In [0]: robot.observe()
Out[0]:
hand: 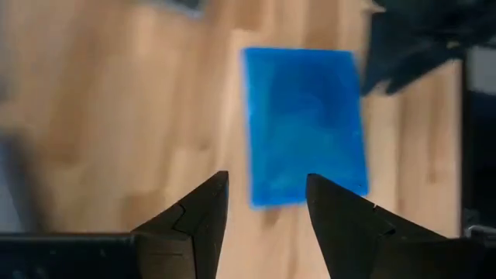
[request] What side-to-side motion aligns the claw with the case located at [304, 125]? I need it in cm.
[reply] 5.3 cm to the right
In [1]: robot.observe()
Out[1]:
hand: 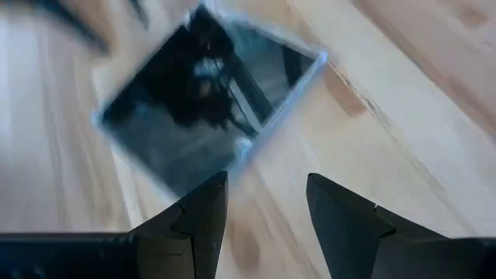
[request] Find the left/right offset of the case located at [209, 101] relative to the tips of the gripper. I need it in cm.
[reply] 4.3 cm to the left
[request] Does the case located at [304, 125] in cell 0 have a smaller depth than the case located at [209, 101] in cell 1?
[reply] no
